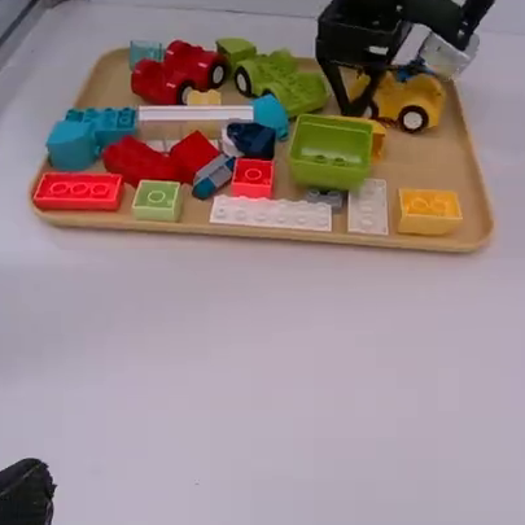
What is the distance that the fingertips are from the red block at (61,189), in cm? Around 39.1 cm.
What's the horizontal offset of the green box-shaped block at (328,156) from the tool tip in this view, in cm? Right: 2.7 cm.
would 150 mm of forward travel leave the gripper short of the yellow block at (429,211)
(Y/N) Y.
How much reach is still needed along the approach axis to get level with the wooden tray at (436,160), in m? Around 0.417 m.
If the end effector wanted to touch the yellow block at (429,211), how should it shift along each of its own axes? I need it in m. Right: 0.105 m, down: 0.041 m and forward: 0.323 m.
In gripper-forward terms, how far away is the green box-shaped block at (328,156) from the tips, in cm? Around 37.7 cm.
